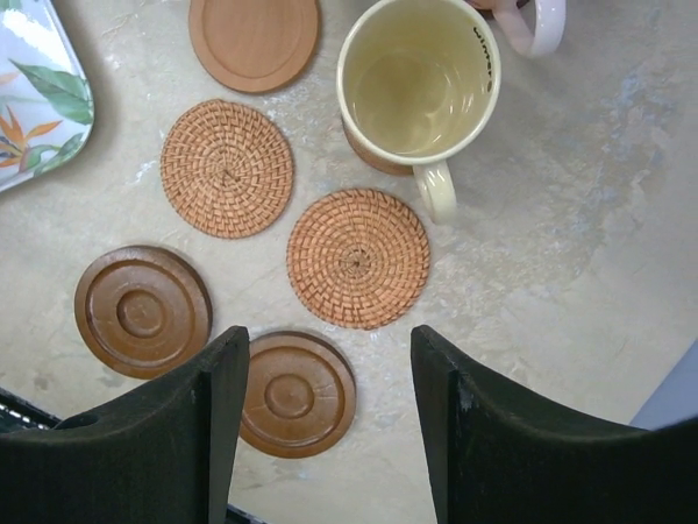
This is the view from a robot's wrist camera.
In the camera image, does the pale yellow ceramic mug fail to be on the gripper's right?
no
For the shortest reach from an image edge to the woven coaster located at [226, 160], should the arm enter from the right or left edge?
left
